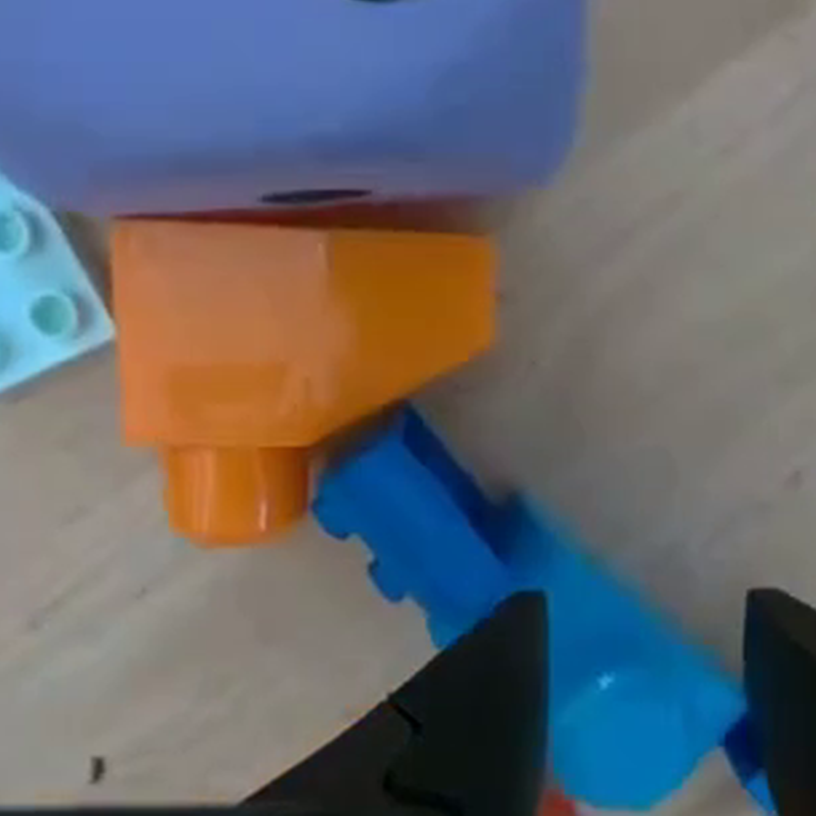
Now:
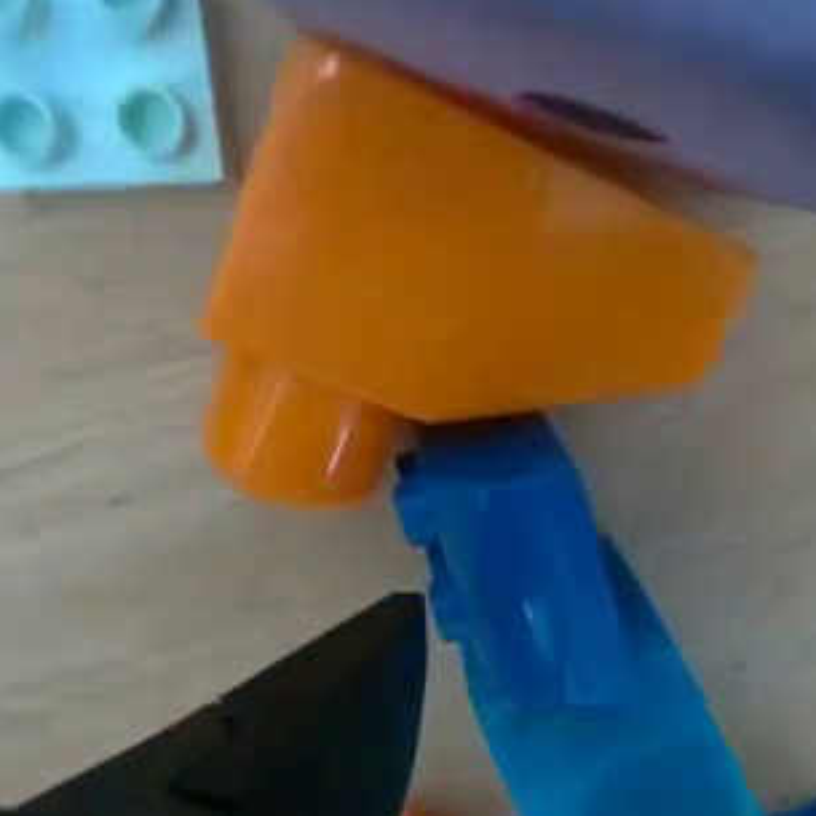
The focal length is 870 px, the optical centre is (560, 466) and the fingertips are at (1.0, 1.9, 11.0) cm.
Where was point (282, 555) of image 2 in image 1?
[269, 593]
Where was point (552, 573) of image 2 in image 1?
[428, 524]
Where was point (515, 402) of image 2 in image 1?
[361, 409]
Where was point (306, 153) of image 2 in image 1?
[139, 296]
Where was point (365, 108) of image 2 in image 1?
[168, 250]
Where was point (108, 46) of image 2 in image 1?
[7, 278]
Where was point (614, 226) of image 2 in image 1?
[370, 259]
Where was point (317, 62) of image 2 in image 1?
[128, 235]
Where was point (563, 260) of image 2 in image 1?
[345, 297]
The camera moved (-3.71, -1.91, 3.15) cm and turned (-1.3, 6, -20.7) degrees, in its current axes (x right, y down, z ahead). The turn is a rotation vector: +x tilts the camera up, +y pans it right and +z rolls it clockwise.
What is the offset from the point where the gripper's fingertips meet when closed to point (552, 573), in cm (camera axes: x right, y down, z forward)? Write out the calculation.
In image 1: (428, 524)
Lens distortion: small
Without the rotation = (428, 524) rotated by (1.3, -6, 20.7) degrees = (326, 438)
Disparity in x = 326 - 552 = -226 px
Pixels from centre = 326 - 560 = -234 px
Depth = (focal length · move right - pixels from centre · move ahead) / disparity = (870 · (-3.71) - (-234) · 3.15) / (-226) = (-3227.7 - (-737.1)) / (-226) = -2490.6 / (-226) = 11.0 cm
Right of the camera = (x - centre x) · depth / focal length = (552 - 560) · 11.0 / 870 = -0.1 cm
Down from the camera = (y - centre y) · depth / focal length = (573 - 466) · 11.0 / 870 = 1.4 cm
Offset = (right, down, depth) - fingertips = (-0.1, 1.4, 11.0) - (1.0, 1.9, 11.0) = (-1.1, -0.5, 0.0) cm
Is that point where the fingertips would close? yes
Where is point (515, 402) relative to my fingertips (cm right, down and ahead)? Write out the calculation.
In image 1: (361, 409)
Lens distortion: small
Without the rotation = (361, 409) rotated by (1.3, -6, 20.7) degrees = (302, 302)
Disparity in x = 302 - 515 = -213 px
Pixels from centre = 302 - 560 = -258 px
Depth = (focal length · move right - pixels from centre · move ahead) / disparity = (870 · (-3.71) - (-258) · 3.15) / (-213) = (-3227.7 - (-812.7)) / (-213) = -2415 / (-213) = 11.3 cm
Right of the camera = (x - centre x) · depth / focal length = (515 - 560) · 11.3 / 870 = -0.6 cm
Down from the camera = (y - centre y) · depth / focal length = (402 - 466) · 11.3 / 870 = -0.8 cm
Offset = (right, down, depth) - fingertips = (-0.6, -0.8, 11.3) - (1.0, 1.9, 11.0) = (-1.6, -2.7, 0.3) cm
Is that point where the fingertips would close? no
